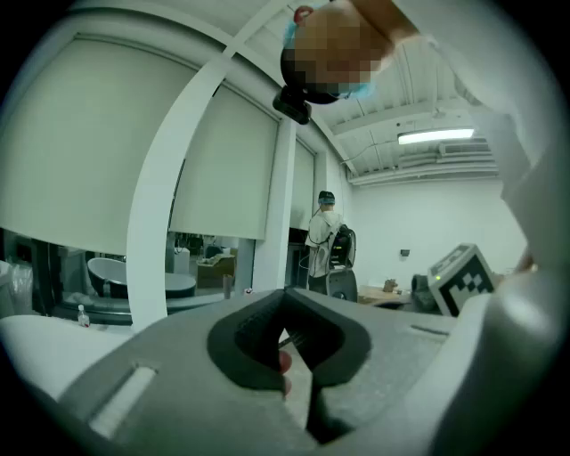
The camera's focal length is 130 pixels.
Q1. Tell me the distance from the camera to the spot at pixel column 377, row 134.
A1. 5.5 ft

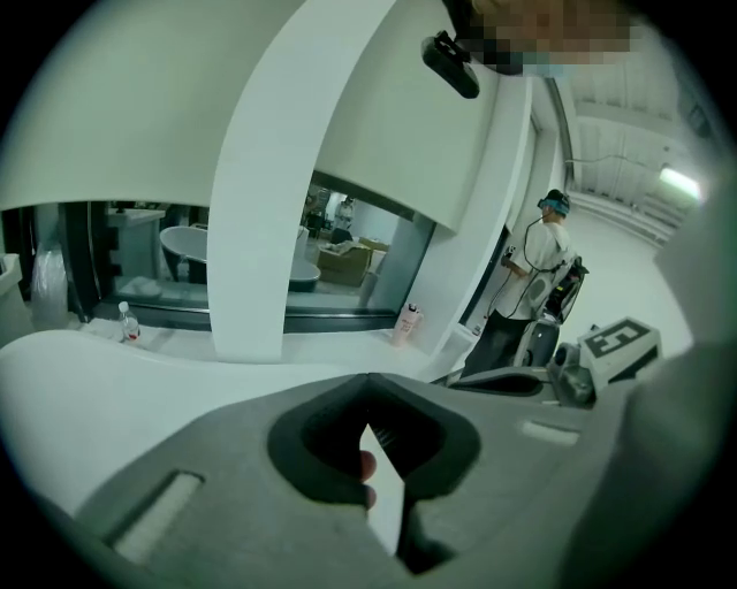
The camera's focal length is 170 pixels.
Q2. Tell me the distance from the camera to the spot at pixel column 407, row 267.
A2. 3.9 ft

